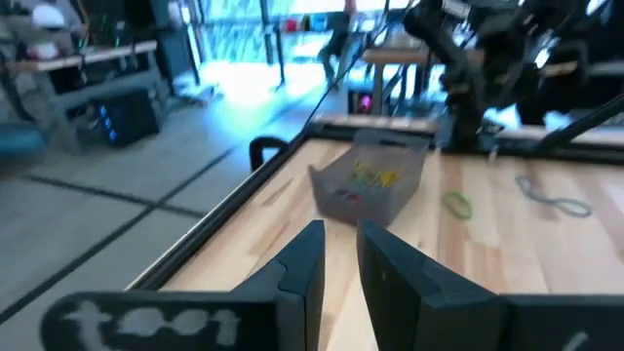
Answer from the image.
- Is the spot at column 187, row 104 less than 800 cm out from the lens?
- Yes.
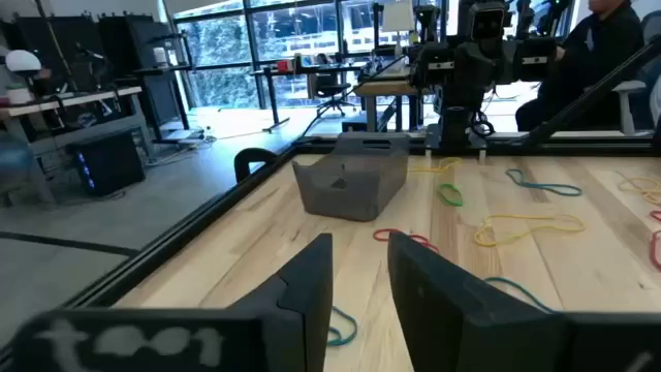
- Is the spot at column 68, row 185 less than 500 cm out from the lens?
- Yes.
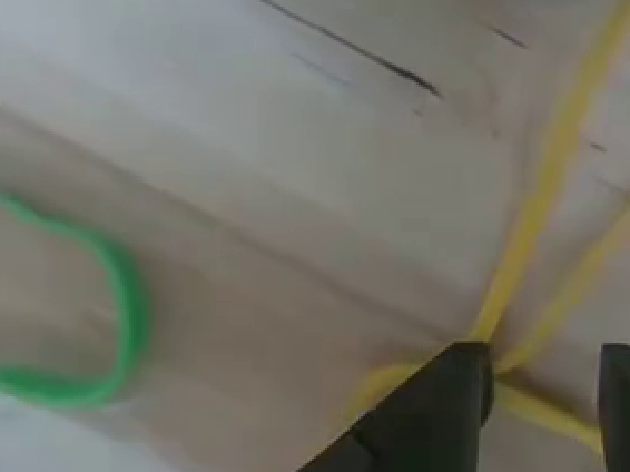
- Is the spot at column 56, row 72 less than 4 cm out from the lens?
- No.
